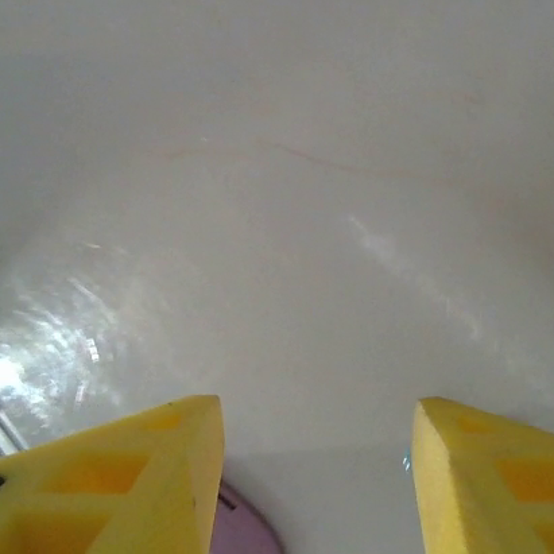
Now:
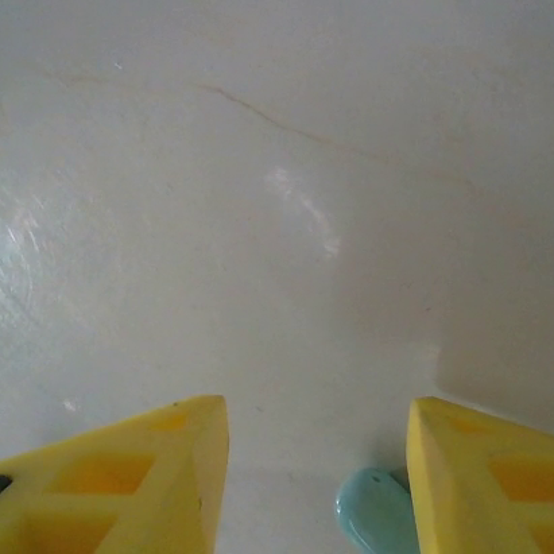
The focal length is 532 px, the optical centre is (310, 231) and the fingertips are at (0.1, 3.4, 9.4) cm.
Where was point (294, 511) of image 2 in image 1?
[364, 483]
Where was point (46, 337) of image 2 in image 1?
[169, 359]
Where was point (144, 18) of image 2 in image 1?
[219, 101]
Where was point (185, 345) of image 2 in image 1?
[270, 351]
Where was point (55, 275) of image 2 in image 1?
[171, 308]
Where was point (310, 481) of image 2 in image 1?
[373, 453]
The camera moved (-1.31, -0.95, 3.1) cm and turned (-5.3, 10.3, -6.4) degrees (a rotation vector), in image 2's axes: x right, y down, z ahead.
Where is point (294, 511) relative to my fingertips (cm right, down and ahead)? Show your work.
In image 1: (364, 483)
Lens distortion: small
Corrected for the turn = (364, 483) rotated by (5.3, -10.3, 6.4) degrees = (243, 425)
Disparity in y = 425 - 511 = -86 px
Pixels from centre = 425 - 231 = 194 px
Depth = (focal length * move down - pixels from centre * move ahead) / disparity = (532 * (-0.95) - 194 * 3.1) / (-86) = (-505.4 - 601.4) / (-86) = -1106.8 / (-86) = 12.9 cm
Right of the camera = (x - centre x) * depth / focal length = (294 - 310) * 12.9 / 532 = -0.4 cm
Down from the camera = (y - centre y) * depth / focal length = (511 - 231) * 12.9 / 532 = 6.8 cm
From the fingertips = (right, down, depth) - fingertips = (-0.4, 6.8, 12.9) - (0.1, 3.4, 9.4) = (-0.5, 3.4, 3.5) cm
If I closed now, would that point be between the fingertips? no
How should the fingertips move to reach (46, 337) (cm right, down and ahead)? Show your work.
In image 1: (169, 359)
Lens distortion: small
Corrected for the turn = (169, 359) rotated by (5.3, -10.3, 6.4) degrees = (52, 292)
Disparity in y = 292 - 337 = -45 px
Pixels from centre = 292 - 231 = 61 px
Depth = (focal length * move down - pixels from centre * move ahead) / disparity = (532 * (-0.95) - 61 * 3.1) / (-45) = (-505.4 - 189.1) / (-45) = -694.5 / (-45) = 15.4 cm
Right of the camera = (x - centre x) * depth / focal length = (46 - 310) * 15.4 / 532 = -7.6 cm
Down from the camera = (y - centre y) * depth / focal length = (337 - 231) * 15.4 / 532 = 3.1 cm
From the fingertips = (right, down, depth) - fingertips = (-7.6, 3.1, 15.4) - (0.1, 3.4, 9.4) = (-7.7, -0.3, 6.0) cm
If I closed now, would that point be between the fingertips? no
